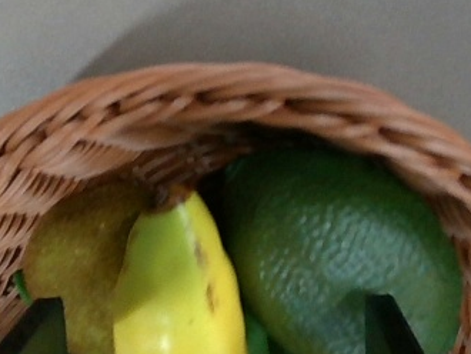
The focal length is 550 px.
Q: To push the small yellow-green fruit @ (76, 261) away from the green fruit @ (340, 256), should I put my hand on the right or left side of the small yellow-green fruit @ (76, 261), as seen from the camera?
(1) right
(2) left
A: 1
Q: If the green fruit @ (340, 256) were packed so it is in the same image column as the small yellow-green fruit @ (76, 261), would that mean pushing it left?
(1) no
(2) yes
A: 2
